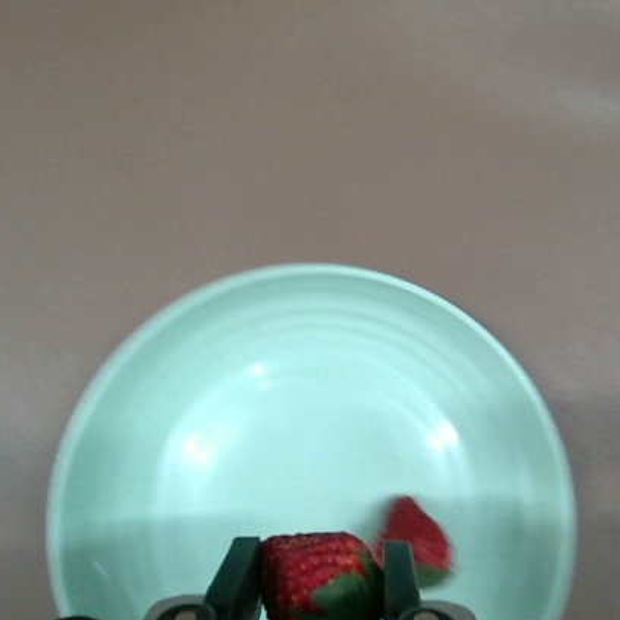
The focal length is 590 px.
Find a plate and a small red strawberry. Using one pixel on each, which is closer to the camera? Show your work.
Plate: pixel (297, 396), depth ~ 24.9 cm
Small red strawberry: pixel (408, 526), depth ~ 22.5 cm
Compare the depths: 22.5 < 24.9
Answer: small red strawberry
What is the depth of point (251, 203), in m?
0.263
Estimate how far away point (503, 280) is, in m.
0.266
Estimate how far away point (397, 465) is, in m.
0.249
